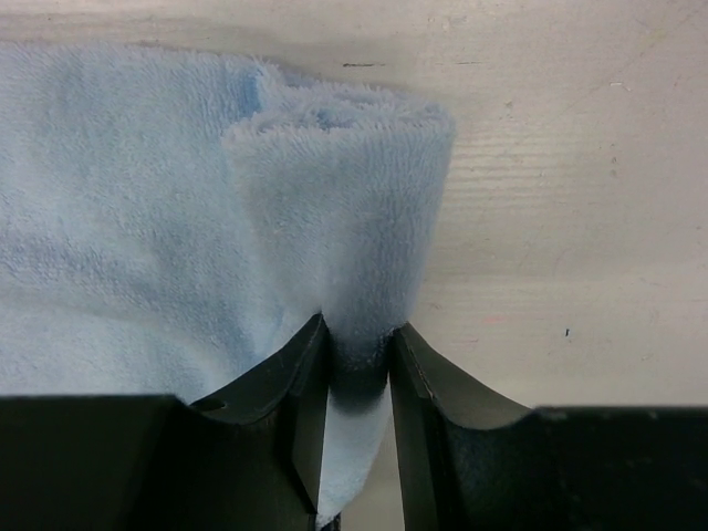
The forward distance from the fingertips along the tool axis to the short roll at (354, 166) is 21 millimeters.
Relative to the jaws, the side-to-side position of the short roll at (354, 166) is 1 millimeter left.
